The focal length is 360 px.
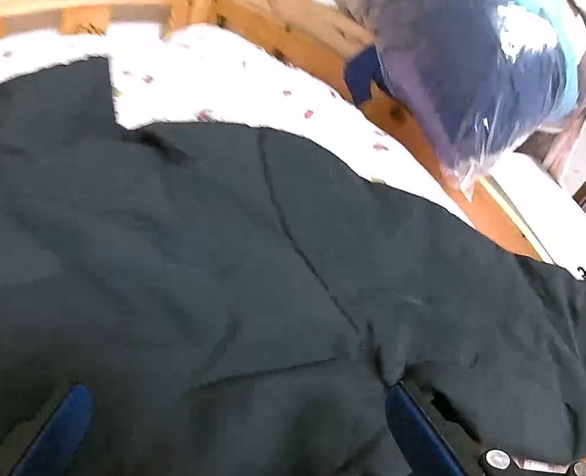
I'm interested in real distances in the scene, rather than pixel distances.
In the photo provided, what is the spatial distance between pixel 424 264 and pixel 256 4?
723 mm

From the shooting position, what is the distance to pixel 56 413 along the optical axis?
74mm

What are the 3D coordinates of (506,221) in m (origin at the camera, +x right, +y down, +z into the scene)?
(0.282, -0.030, 0.412)

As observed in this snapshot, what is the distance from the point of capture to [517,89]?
0.328 meters

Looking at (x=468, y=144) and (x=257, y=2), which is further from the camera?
(x=257, y=2)

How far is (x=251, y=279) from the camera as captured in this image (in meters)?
0.184

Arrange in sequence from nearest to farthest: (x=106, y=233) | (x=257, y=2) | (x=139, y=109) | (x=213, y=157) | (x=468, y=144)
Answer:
(x=106, y=233), (x=213, y=157), (x=139, y=109), (x=468, y=144), (x=257, y=2)

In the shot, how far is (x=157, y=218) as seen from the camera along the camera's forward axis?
0.613 feet

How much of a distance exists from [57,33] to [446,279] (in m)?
0.931

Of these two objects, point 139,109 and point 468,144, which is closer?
point 139,109

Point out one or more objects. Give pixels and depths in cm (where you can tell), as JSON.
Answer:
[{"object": "large dark navy padded jacket", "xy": [106, 284]}, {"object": "white floral-print bed", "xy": [245, 70], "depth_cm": 39.7}]

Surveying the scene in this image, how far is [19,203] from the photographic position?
0.169 metres

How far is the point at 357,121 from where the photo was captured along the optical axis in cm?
39.6

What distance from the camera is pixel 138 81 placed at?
32.8 centimetres

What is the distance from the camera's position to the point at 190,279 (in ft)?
0.553

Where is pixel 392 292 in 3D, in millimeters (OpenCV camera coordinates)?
(62, 32, 215)

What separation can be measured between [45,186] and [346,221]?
0.191 meters
